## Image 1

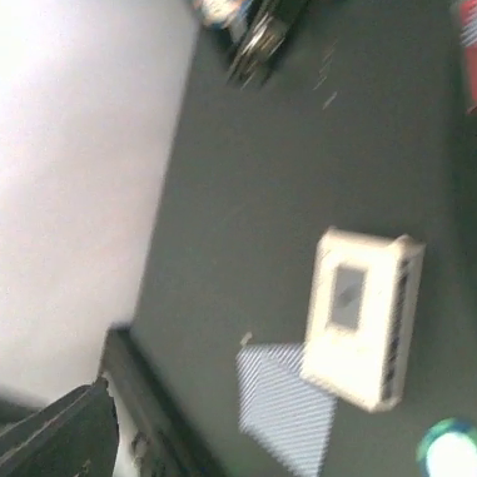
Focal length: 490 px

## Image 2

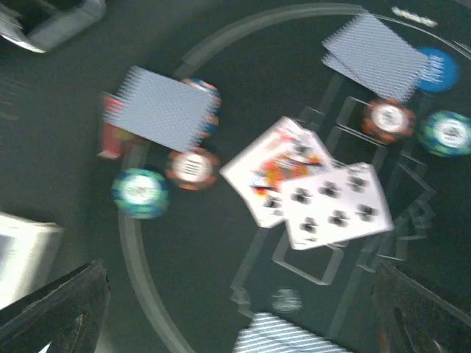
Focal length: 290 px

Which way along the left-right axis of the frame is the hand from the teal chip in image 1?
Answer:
Left.
